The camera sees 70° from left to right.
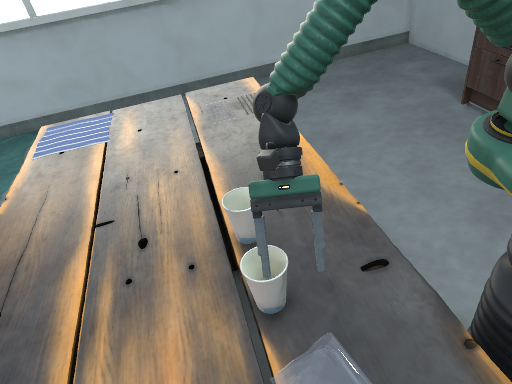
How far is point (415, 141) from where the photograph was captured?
254.2cm

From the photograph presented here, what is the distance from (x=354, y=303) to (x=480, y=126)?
1.343 feet

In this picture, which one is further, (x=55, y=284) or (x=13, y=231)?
(x=13, y=231)

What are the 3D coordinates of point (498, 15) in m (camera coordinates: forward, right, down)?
(0.504, 0.334, -0.243)

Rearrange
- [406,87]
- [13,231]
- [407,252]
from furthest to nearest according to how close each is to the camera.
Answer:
1. [406,87]
2. [407,252]
3. [13,231]

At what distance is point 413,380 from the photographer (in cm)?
59.1

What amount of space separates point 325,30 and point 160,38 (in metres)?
3.439

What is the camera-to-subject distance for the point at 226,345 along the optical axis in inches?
27.01

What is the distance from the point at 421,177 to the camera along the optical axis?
87.24 inches

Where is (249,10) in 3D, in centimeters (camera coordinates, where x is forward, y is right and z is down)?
(359.6, -6.4, -178.4)

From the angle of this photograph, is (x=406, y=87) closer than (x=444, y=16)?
Yes

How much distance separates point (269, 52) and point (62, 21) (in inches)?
77.32

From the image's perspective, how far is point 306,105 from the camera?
3258 millimetres

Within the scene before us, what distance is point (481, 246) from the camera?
1.737 meters

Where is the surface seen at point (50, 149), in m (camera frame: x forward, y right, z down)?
(1.484, -0.834, -0.172)

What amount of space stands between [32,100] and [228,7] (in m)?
2.097

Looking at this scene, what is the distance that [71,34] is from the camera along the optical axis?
3318 mm

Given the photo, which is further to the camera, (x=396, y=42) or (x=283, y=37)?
(x=396, y=42)

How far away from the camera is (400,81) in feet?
11.099

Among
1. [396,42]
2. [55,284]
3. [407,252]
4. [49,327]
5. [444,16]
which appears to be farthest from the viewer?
[396,42]

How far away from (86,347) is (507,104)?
924 mm

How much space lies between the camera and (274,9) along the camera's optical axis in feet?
11.977

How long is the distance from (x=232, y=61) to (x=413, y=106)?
187.6 centimetres
